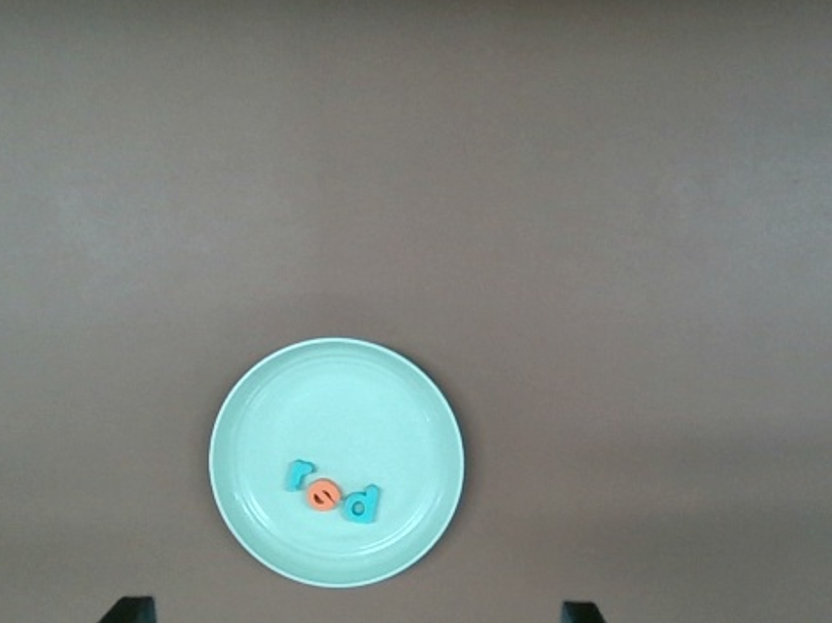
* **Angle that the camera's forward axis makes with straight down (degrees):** 1
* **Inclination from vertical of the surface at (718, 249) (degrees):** 90
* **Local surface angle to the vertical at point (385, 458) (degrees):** 90
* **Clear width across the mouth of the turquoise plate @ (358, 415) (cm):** 19
